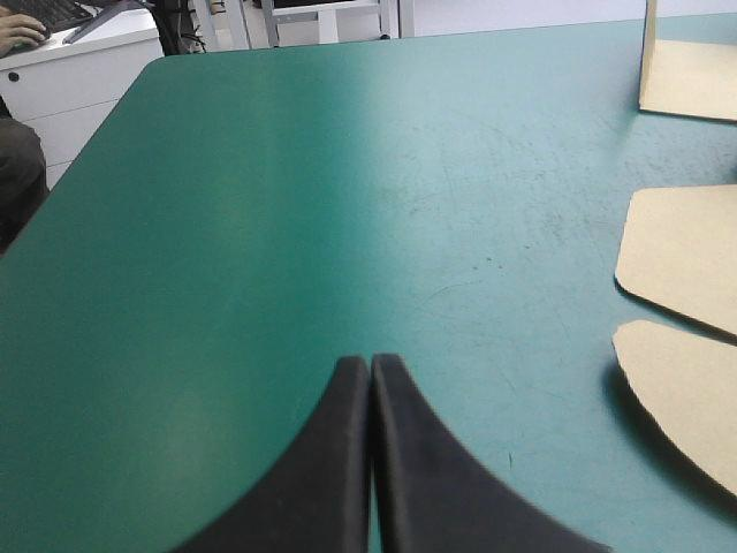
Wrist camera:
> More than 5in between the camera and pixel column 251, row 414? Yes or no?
Yes.
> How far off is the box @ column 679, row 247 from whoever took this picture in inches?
15.2in.
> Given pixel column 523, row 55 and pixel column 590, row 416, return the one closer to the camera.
Pixel column 590, row 416.
